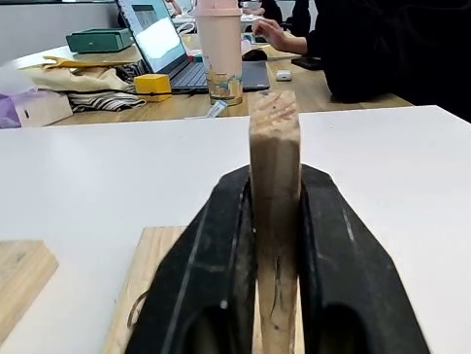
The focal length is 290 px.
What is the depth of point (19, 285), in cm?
16.4
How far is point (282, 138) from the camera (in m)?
0.068
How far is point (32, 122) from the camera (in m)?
0.450
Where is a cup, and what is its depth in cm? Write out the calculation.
Position in the image: (217, 14)
Opposite edges: (202, 52), (240, 51)
Size in pixels = sqrt((240 - 202)**2 + (52 - 51)**2) = 38 px
True size ~ 6.7 cm
Depth = focal length * true size / size in pixels = 290 * 6.7 / 38 = 51.1 cm
